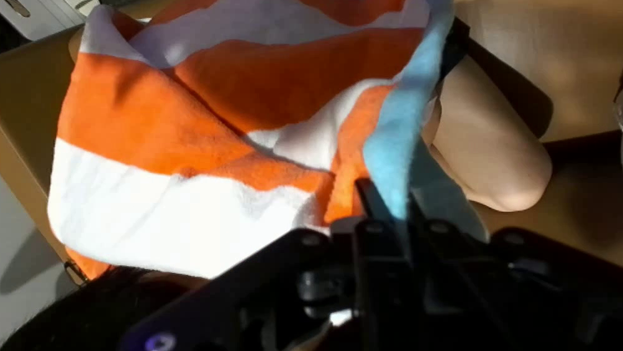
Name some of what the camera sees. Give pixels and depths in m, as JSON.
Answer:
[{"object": "towel", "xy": [274, 87], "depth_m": 0.386}]

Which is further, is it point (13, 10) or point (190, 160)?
point (13, 10)

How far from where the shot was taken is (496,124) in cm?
72.0

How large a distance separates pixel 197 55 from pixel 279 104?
0.109 meters

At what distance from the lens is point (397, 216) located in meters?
0.147

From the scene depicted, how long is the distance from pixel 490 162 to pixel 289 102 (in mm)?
463

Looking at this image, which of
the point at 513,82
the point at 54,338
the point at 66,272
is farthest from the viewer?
the point at 66,272

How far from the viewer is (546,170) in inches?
28.78

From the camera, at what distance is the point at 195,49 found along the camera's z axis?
1.447 ft

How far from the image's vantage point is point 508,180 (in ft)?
2.370

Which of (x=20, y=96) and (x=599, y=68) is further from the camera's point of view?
(x=20, y=96)

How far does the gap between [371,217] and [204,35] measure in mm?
367

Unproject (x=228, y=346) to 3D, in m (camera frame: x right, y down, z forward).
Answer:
(-0.016, 0.033, 0.087)

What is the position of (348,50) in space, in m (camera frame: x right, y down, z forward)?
(0.030, -0.103, 0.377)

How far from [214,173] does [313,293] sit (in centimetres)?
22.3

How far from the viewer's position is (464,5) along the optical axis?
762 mm

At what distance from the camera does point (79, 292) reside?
1.203ft

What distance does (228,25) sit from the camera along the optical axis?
1.464 feet
